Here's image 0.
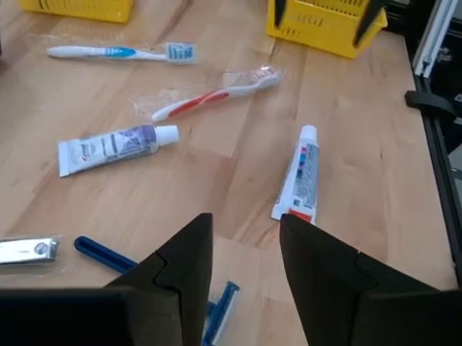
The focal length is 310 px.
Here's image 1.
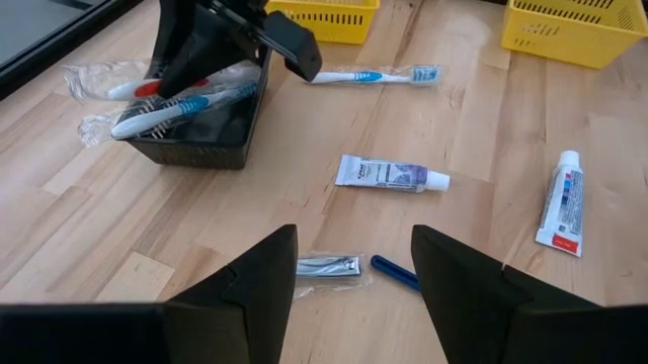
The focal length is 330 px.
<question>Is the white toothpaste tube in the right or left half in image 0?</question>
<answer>Left.</answer>
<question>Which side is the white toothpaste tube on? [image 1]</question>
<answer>Right.</answer>
